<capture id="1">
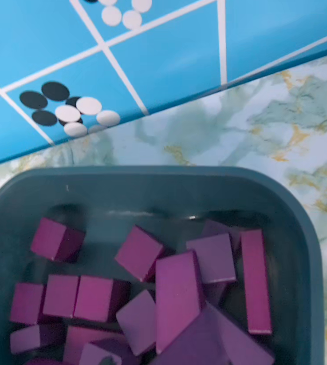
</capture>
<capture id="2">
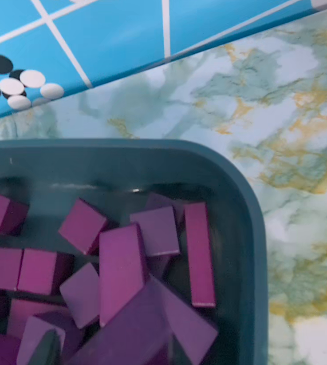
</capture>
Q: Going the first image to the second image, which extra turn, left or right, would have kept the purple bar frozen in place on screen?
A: Left
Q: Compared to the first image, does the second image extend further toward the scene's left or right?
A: Right
